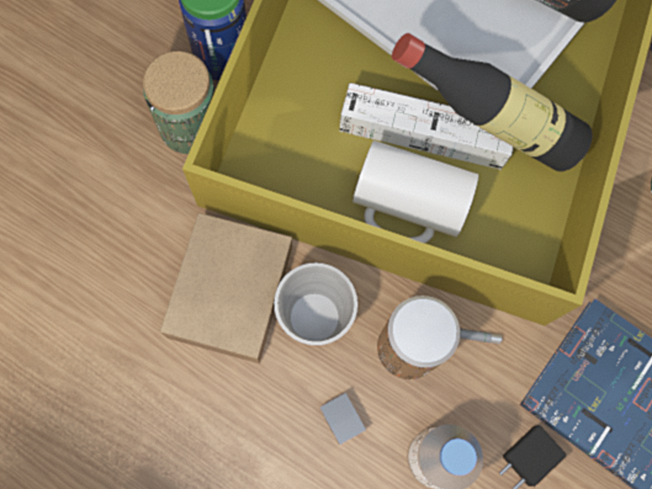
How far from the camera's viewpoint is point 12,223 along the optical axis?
35.12 inches

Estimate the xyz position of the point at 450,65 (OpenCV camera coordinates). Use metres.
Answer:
(0.121, -0.174, 0.789)

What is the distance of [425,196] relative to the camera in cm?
82.4

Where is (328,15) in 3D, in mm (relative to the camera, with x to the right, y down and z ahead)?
(3, -276, 968)

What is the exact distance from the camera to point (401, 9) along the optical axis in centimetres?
90.2

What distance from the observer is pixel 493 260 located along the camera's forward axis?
0.895 m

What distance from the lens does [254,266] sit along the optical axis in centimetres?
84.1

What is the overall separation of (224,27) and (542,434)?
1.719 feet

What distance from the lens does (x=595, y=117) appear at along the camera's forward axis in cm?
93.7

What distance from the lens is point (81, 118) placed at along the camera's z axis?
0.927m

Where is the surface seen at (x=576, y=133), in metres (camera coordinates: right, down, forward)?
(0.258, -0.115, 0.845)

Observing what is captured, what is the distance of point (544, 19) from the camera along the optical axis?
35.43 inches

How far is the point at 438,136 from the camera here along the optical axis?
881 millimetres
